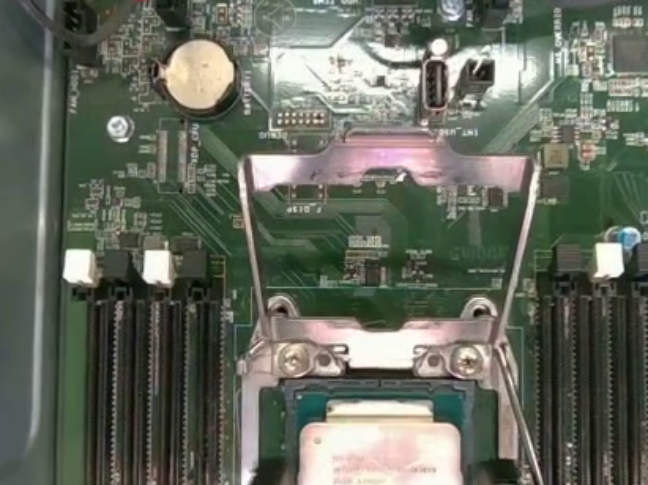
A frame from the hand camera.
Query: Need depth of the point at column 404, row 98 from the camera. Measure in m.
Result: Estimated at 0.177 m.
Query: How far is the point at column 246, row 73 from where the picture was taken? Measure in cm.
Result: It's roughly 18.0 cm from the lens.
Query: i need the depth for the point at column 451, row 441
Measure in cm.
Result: I'd say 16.2 cm.
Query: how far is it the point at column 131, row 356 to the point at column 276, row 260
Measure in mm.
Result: About 48 mm, straight-line.
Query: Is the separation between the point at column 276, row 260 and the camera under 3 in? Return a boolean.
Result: false
